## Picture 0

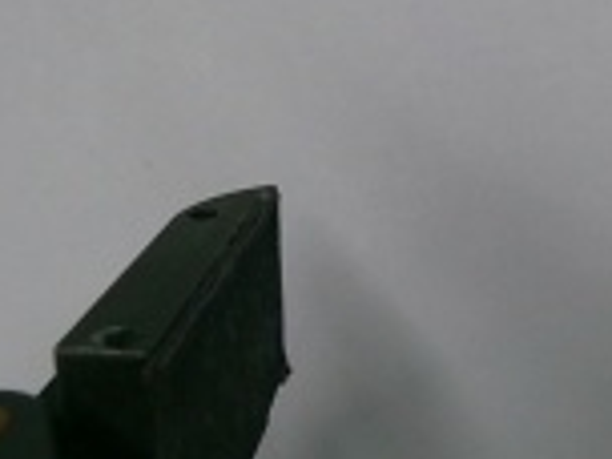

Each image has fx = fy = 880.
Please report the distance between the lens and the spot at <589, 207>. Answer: 4.8 inches
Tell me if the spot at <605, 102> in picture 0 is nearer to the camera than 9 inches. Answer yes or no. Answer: yes
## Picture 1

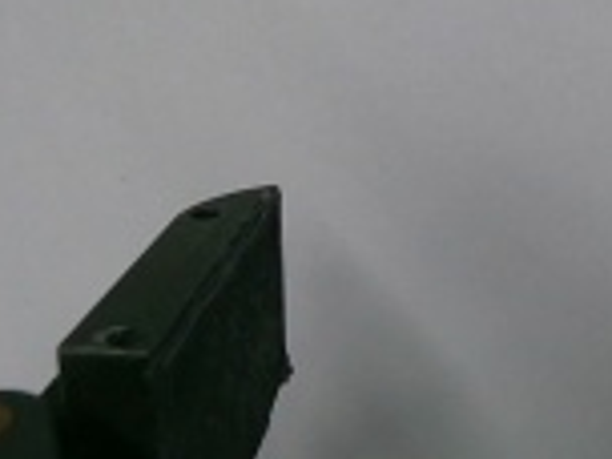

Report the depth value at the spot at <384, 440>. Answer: 4.5 inches
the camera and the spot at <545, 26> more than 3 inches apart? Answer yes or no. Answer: yes
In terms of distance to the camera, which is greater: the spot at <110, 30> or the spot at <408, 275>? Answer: the spot at <110, 30>
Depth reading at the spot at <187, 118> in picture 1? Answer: 5.8 inches
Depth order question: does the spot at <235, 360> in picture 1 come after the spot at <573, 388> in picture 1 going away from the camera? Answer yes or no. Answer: no
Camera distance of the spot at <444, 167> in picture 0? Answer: 5.1 inches
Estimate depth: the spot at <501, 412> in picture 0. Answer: 4.3 inches
